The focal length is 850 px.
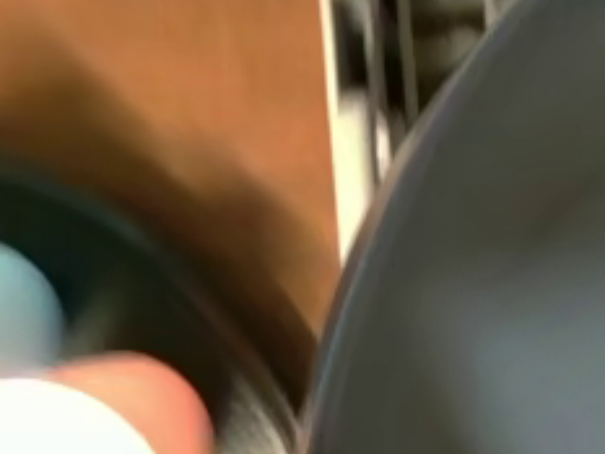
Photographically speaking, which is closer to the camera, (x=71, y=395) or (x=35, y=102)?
(x=71, y=395)

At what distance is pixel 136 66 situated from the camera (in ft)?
1.023

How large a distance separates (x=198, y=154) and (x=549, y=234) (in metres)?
0.179

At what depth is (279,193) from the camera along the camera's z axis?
0.302 metres

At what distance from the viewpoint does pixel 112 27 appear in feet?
1.028

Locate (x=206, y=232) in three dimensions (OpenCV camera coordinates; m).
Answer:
(-0.035, 0.002, 0.306)

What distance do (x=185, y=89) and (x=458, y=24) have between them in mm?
101

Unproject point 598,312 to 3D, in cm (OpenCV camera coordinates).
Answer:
(5.4, 1.6, 15.3)

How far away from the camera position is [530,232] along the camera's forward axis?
0.488 feet

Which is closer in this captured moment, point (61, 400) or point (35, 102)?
point (61, 400)

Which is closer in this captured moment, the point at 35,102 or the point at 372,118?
the point at 372,118

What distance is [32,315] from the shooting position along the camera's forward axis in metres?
0.287

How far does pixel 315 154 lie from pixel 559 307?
15.8 cm

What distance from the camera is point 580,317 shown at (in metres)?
0.152

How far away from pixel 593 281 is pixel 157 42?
0.674 feet

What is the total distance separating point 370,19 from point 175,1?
124mm

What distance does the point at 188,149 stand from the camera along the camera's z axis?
30.8cm

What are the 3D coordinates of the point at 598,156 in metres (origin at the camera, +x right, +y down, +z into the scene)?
(0.053, -0.012, 0.149)

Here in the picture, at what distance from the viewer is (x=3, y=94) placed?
0.322 m

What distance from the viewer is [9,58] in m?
0.321

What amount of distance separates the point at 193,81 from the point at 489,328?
0.189 m
